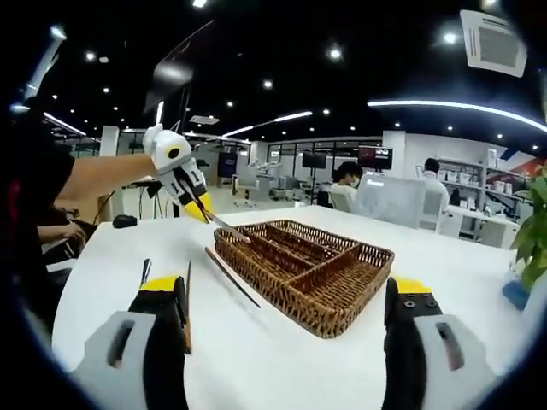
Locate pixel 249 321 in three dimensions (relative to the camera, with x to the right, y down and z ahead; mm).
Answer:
(-48, 176, 213)

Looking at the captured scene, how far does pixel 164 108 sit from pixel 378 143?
6500 mm

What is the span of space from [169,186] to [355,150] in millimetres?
5838

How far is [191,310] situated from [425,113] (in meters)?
4.95

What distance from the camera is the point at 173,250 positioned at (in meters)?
0.37

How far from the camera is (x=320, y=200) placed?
457.6cm

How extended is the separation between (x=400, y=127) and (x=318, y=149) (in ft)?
9.04

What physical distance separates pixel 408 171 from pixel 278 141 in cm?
410.4

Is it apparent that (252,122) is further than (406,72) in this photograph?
Yes

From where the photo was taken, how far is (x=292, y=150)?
5714 millimetres

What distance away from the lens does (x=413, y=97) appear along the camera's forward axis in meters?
2.50

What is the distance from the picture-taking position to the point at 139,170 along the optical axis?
0.30 metres

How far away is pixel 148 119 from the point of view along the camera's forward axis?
4028 mm

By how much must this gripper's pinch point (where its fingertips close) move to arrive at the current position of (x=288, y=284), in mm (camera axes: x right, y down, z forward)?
(-4, 67, 109)

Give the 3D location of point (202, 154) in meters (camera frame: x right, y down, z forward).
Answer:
(-2.643, -1.459, 5.353)

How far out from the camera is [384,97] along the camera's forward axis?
2.96 meters

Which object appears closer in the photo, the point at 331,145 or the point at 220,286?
the point at 220,286

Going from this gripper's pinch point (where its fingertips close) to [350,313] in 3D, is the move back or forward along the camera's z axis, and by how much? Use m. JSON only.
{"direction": "forward", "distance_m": 0.057}

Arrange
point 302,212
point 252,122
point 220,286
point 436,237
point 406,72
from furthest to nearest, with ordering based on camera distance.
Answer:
point 252,122
point 406,72
point 302,212
point 436,237
point 220,286

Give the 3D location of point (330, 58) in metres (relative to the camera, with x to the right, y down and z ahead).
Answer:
(0.754, -2.250, 2.176)

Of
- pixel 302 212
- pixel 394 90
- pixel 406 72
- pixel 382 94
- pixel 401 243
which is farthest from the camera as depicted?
pixel 382 94

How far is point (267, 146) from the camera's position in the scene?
564.3 cm

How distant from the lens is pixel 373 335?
0.17 m

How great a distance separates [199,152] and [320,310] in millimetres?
6101

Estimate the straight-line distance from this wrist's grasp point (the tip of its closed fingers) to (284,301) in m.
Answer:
0.13

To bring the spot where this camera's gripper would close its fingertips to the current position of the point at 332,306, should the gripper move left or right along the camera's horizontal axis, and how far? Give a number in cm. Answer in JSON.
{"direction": "right", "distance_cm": 6.5}

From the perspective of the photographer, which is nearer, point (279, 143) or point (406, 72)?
point (406, 72)
